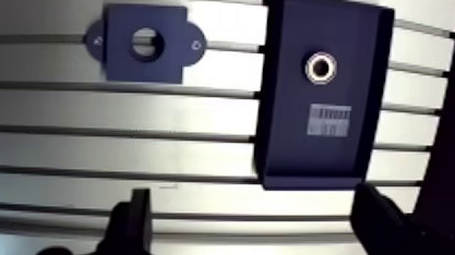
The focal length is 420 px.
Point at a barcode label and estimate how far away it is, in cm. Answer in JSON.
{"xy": [332, 121], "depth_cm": 44.6}
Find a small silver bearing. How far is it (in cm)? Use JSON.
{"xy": [321, 68], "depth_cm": 42.2}
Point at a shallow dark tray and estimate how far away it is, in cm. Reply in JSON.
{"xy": [287, 146], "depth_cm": 45.4}
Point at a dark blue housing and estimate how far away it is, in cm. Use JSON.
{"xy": [144, 41], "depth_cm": 41.3}
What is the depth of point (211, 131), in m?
0.450
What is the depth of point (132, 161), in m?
0.459
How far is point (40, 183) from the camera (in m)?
0.463
